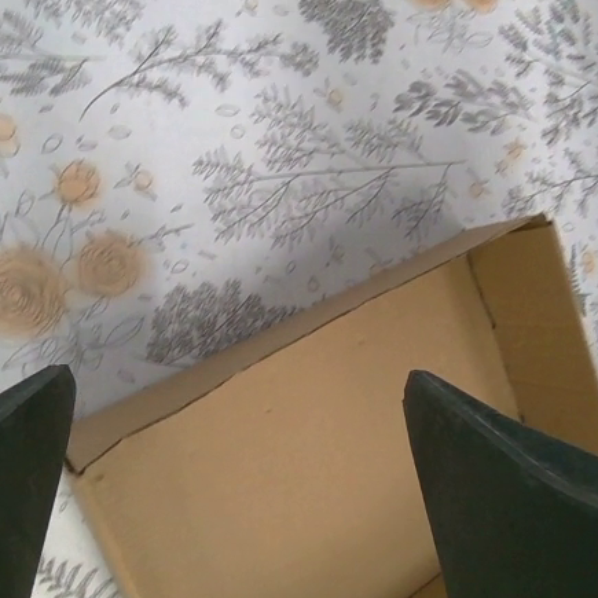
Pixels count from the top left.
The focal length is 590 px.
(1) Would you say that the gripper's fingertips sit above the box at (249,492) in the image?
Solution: Yes.
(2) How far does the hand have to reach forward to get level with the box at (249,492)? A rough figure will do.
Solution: For the fingertips to be even with the box at (249,492), the arm must advance 4 cm.
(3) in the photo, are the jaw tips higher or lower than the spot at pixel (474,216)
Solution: The jaw tips are lower in the photo.
